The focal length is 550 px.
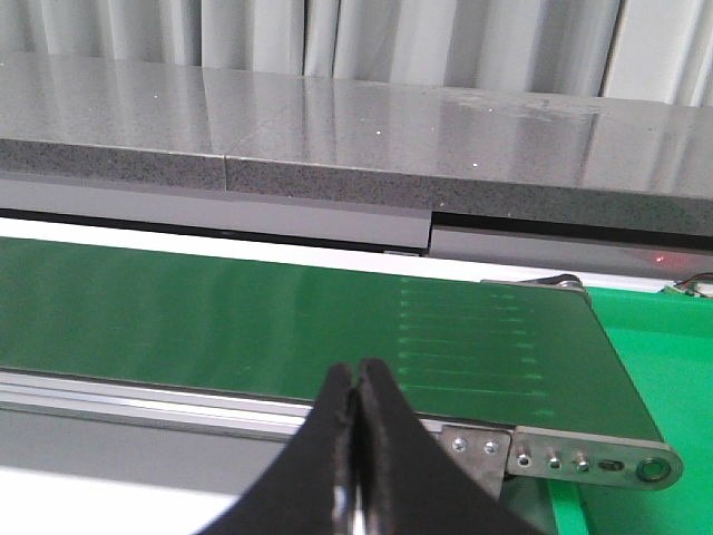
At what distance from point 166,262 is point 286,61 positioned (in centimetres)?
79.2

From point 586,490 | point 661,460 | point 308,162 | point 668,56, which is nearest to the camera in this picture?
point 661,460

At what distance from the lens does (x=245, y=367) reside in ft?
0.994

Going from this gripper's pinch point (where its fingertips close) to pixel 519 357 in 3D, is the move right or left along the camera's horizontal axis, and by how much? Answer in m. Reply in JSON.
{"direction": "right", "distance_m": 0.096}

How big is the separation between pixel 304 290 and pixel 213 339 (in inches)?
3.11

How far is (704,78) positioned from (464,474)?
1207 mm

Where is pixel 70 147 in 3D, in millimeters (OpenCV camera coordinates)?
(-297, -112, 582)

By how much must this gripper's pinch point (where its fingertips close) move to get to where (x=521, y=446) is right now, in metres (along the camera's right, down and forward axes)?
(0.080, 0.062, 0.155)

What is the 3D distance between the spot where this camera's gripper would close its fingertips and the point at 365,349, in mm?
209

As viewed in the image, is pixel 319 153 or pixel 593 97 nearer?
pixel 319 153

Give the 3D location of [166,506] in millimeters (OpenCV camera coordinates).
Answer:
(-102, 138, 303)

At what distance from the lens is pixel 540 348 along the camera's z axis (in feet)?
1.101

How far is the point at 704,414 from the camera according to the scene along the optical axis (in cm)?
39.6

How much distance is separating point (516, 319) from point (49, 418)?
29.8 cm

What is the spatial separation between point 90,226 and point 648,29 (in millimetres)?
1005

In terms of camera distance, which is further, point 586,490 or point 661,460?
point 586,490

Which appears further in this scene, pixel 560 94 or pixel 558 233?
pixel 560 94

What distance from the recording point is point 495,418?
10.91 inches

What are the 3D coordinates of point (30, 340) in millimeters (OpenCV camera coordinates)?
(-183, 49, 315)

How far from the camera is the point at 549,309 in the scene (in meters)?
0.379

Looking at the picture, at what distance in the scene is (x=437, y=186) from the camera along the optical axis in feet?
1.840

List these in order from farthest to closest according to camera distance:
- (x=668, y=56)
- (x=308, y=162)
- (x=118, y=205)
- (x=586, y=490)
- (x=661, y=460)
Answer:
1. (x=668, y=56)
2. (x=118, y=205)
3. (x=308, y=162)
4. (x=586, y=490)
5. (x=661, y=460)

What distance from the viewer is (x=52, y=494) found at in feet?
1.004

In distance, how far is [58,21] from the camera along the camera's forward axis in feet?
3.666

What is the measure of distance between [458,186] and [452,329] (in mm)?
244

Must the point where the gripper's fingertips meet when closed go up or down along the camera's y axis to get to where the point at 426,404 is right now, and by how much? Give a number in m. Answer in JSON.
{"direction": "down", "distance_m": 0.045}

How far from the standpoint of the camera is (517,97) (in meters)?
1.016
